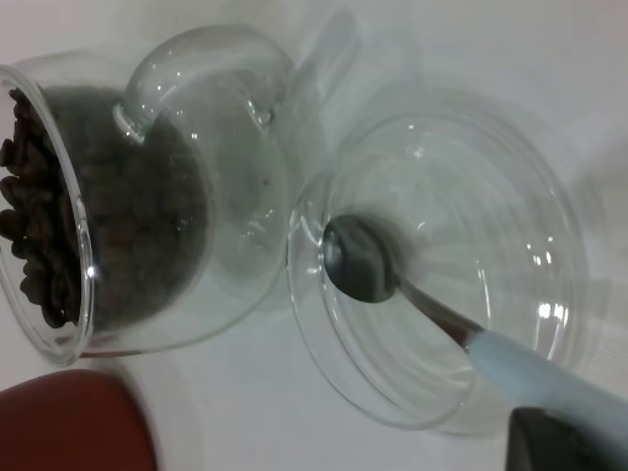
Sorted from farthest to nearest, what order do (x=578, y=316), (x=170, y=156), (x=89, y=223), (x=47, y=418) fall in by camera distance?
(x=47, y=418), (x=170, y=156), (x=89, y=223), (x=578, y=316)

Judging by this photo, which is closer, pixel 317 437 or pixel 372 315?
pixel 372 315

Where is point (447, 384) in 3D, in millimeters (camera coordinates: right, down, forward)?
(39, 43, 215)

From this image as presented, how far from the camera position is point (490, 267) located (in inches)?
7.73

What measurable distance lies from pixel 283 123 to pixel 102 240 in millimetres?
77

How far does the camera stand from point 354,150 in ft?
0.748

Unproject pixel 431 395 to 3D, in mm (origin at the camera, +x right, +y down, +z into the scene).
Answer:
(35, 48, 221)

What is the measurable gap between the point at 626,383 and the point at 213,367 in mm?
186

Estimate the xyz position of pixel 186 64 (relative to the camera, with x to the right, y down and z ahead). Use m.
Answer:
(-0.047, -0.063, 0.279)

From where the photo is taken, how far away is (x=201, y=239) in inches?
9.02

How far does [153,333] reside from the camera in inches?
14.05

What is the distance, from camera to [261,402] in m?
0.293

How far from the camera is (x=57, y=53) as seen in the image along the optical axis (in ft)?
1.248

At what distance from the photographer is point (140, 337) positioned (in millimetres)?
367

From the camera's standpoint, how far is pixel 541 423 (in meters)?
0.114

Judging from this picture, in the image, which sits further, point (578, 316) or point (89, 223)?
point (89, 223)

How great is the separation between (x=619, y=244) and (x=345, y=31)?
101mm

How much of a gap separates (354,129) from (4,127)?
11.3cm

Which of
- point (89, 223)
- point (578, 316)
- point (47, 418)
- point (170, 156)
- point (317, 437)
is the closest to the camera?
point (578, 316)

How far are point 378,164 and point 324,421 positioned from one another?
0.098 m

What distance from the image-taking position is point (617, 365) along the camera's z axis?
174 millimetres

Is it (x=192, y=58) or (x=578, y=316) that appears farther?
(x=192, y=58)

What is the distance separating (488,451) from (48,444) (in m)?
0.223
